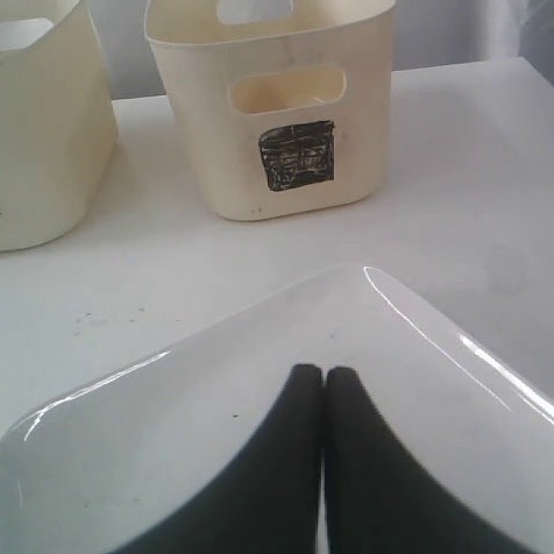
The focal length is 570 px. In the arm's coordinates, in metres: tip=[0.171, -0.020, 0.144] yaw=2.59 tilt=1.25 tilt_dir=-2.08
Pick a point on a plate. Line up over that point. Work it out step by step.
Plate: pixel (441, 392)
Spot straight below the gripper: below the picture
Error right in the picture ≈ 0.046 m
Error up in the picture ≈ 0.125 m
Picture right, in the arm's axes = (cos(yaw), sin(yaw)) = (cos(2.59), sin(2.59)) = (-0.852, 0.524)
Picture up, in the arm's axes = (-sin(yaw), cos(yaw)) = (-0.524, -0.852)
Move = error right · picture right + error up · picture up = 0.046 · (-0.852, 0.524) + 0.125 · (-0.524, -0.852) = (-0.105, -0.082) m
Target = tip + move = (0.171, -0.020) + (-0.105, -0.082) = (0.066, -0.102) m
Length of the move = √((-0.105)² + (-0.082)²) = 0.133 m
Lined up to begin with (within 0.02 m)? 0.133 ≥ 0.02, so no
